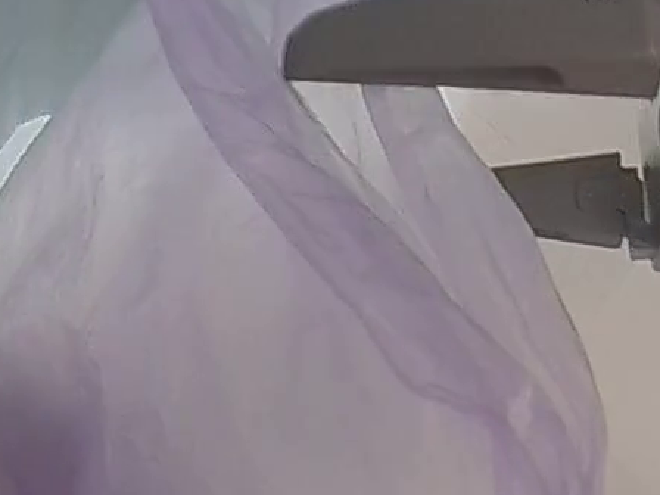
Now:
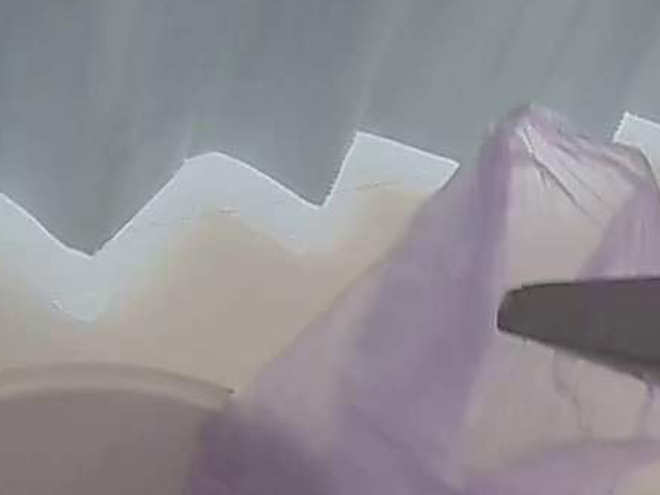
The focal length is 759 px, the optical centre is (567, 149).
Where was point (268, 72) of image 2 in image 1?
[88, 28]
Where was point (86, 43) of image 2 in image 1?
out of view
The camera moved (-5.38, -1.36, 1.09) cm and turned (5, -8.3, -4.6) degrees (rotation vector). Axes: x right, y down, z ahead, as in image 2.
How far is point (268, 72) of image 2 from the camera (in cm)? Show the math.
Match in image 1: (88, 28)
Lens distortion: too large to triangulate
Depth ≈ 61.6 cm
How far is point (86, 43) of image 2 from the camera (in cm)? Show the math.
Match in image 1: out of view, so can't triangulate
Depth ≈ 42.9 cm
